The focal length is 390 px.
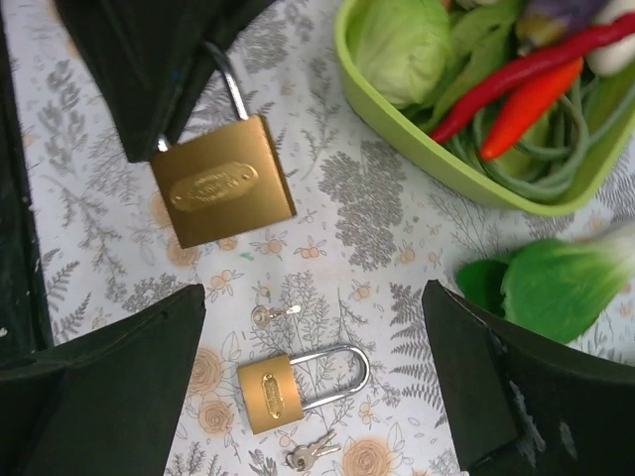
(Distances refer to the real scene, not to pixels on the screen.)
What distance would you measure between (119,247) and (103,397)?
11.45 inches

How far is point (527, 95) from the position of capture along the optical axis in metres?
0.354

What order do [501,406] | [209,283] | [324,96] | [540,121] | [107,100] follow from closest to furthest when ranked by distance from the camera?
[501,406] < [107,100] < [209,283] < [324,96] < [540,121]

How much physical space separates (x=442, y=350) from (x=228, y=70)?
15.3cm

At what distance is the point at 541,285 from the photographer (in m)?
0.331

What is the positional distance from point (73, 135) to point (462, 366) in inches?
14.76

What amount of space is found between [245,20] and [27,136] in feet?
0.883

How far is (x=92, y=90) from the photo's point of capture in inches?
13.94

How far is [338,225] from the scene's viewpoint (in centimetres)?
37.6

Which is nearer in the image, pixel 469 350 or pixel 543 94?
pixel 469 350

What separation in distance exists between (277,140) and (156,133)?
0.658 feet

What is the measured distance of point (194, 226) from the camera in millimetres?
195

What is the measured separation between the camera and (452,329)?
0.116 meters

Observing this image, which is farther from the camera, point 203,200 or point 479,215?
point 479,215

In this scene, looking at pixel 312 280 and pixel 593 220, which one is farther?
pixel 593 220

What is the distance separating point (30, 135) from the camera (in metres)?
0.339

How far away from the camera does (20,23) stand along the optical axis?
1.155 feet

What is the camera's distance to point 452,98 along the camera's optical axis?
357mm

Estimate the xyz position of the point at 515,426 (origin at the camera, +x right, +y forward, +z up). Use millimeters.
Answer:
(41, 80, -38)

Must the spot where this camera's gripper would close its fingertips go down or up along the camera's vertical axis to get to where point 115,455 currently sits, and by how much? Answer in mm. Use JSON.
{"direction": "down", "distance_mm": 28}

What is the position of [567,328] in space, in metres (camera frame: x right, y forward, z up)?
(0.217, 0.336, -0.075)

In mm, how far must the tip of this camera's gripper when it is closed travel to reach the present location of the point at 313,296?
214

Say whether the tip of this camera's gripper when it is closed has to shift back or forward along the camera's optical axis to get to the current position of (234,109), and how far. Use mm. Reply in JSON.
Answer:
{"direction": "forward", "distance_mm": 29}

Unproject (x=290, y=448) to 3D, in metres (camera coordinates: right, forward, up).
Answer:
(-0.024, 0.339, -0.181)

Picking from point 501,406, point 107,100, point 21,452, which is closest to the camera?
point 21,452

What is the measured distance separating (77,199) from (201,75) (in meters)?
0.218

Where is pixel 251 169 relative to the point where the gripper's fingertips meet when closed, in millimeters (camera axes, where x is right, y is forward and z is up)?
(-29, 29, 53)
